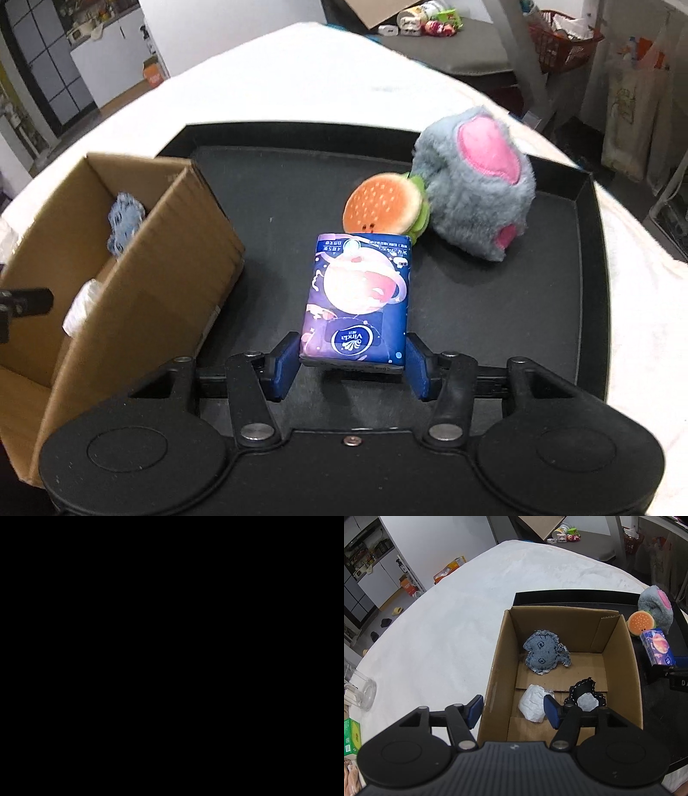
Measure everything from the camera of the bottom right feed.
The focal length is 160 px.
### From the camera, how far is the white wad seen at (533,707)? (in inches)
About 7.8 in.

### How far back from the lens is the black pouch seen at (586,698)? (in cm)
About 19.5 cm.

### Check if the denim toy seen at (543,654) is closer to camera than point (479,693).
Yes.

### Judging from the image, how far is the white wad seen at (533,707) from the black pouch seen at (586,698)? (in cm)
About 7.3 cm.

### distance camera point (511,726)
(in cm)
About 21.4 cm.

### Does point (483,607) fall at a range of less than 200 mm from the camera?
No.

